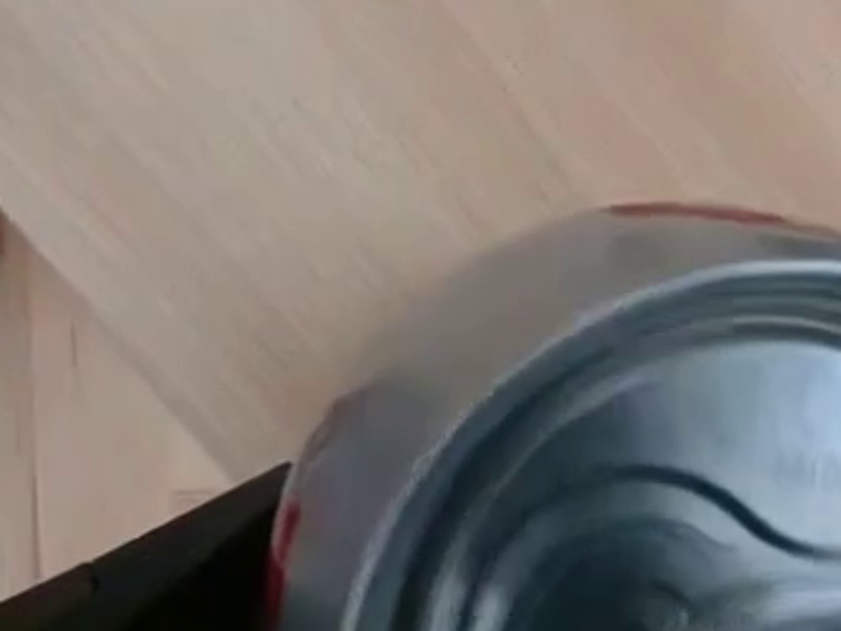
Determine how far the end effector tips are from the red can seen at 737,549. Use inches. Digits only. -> 1.8
